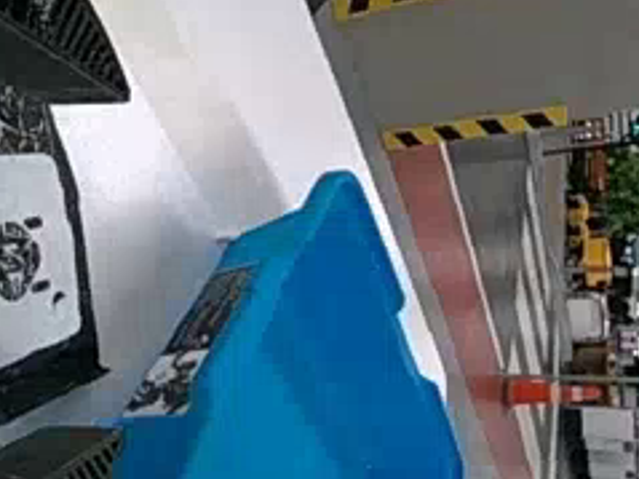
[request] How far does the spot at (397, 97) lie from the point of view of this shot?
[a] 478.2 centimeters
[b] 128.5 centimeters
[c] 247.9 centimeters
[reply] c
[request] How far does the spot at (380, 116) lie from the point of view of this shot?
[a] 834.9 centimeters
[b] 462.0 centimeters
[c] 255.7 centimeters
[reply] c
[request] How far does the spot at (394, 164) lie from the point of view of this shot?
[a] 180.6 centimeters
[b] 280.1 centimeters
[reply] b
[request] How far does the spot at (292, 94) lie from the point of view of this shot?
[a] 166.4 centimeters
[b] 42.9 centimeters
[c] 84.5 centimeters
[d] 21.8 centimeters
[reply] b
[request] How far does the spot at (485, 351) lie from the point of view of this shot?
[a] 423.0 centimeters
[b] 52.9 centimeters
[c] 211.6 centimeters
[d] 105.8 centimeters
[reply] a
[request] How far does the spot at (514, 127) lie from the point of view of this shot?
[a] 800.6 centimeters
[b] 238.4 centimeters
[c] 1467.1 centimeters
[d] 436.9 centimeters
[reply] b
